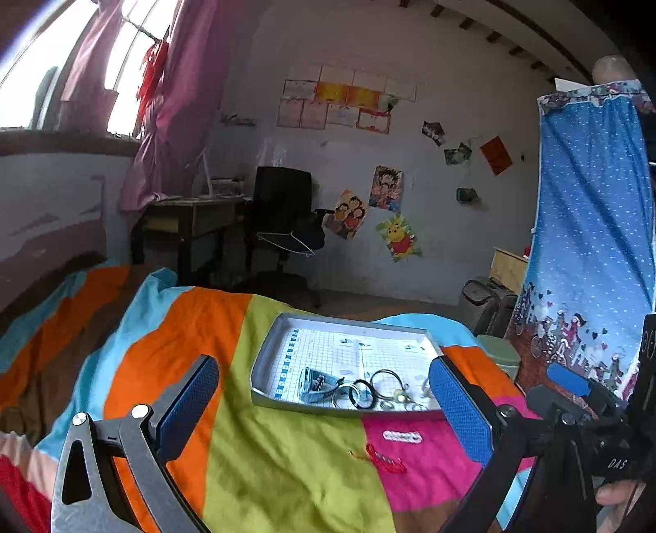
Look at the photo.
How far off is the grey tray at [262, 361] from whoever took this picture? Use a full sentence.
Seen from the camera, the grey tray at [262, 361] lies at a depth of 0.43 m.
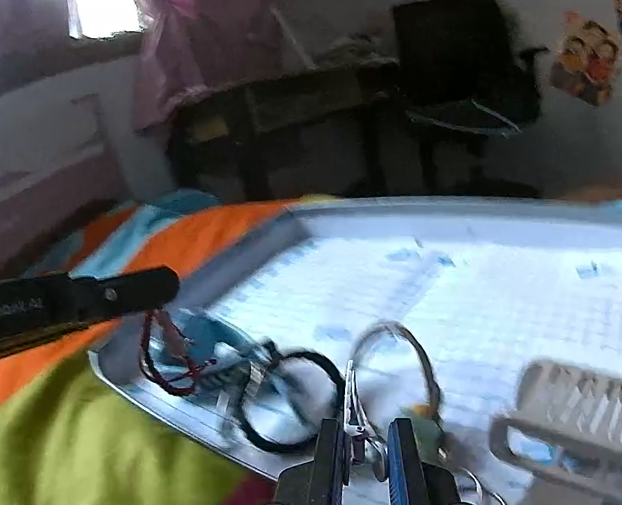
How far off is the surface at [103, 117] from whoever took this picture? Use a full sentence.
Seen from the camera, the surface at [103, 117] lies at a depth of 1.10 m.
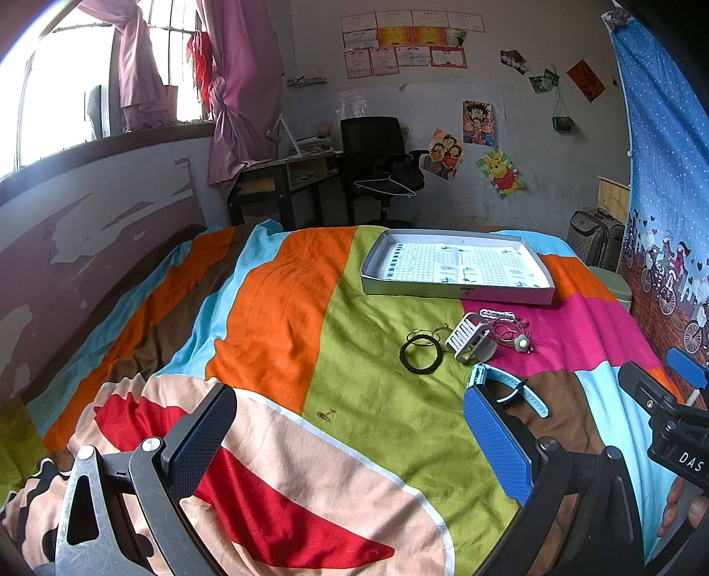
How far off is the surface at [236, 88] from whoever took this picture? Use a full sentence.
Seen from the camera, the surface at [236, 88] lies at a depth of 1.05 m.
